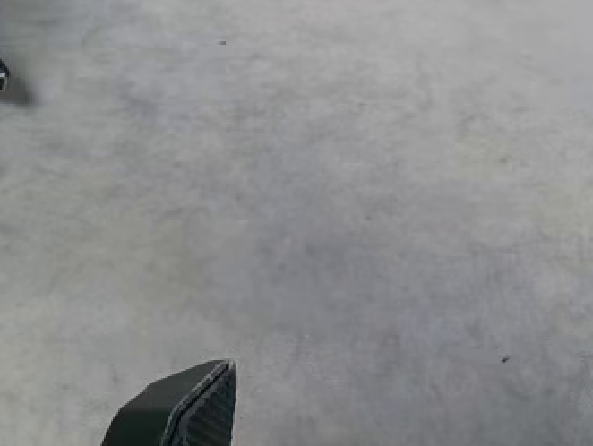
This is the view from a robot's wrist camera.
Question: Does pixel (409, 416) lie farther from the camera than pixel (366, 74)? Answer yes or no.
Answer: no

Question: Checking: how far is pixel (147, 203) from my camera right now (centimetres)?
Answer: 17.7 cm

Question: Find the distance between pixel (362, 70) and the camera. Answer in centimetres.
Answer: 21.7 cm

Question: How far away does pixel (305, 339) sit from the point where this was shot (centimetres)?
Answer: 15.5 cm

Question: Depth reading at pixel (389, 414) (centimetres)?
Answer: 14.4 cm

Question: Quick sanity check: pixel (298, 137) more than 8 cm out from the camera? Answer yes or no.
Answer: yes

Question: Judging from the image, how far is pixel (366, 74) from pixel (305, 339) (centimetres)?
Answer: 9.4 cm

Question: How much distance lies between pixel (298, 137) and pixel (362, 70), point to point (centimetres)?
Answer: 3.6 cm

